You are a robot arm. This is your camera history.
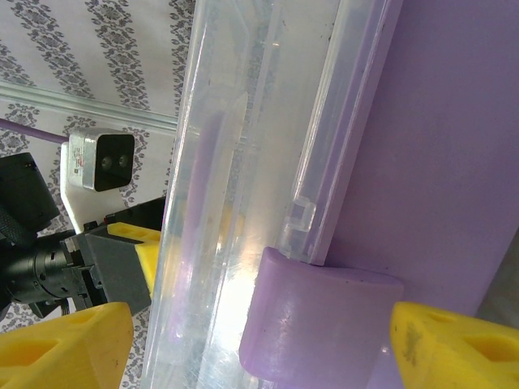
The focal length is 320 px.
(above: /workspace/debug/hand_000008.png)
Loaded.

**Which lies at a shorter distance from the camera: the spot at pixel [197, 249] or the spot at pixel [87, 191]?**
the spot at pixel [197, 249]

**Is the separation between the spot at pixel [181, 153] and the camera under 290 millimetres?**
yes

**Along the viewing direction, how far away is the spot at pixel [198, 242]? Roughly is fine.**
approximately 130 millimetres

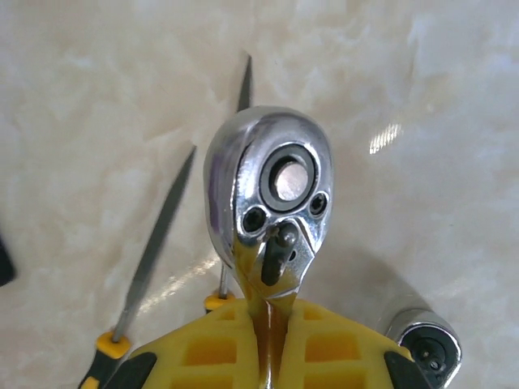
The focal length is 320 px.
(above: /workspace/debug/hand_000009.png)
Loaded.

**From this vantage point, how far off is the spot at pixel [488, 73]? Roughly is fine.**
approximately 126 millimetres

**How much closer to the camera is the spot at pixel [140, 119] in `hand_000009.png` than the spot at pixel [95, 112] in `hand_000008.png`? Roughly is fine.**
645 millimetres

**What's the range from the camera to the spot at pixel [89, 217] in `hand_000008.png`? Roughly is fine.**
approximately 229 millimetres

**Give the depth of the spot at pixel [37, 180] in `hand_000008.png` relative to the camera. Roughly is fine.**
approximately 256 millimetres

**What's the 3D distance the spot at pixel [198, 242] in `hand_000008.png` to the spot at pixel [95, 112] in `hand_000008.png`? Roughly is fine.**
approximately 818 millimetres

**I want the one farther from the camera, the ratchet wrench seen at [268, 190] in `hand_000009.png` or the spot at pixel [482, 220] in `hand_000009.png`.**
the spot at pixel [482, 220] in `hand_000009.png`

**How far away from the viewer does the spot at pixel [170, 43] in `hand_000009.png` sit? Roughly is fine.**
approximately 154 millimetres

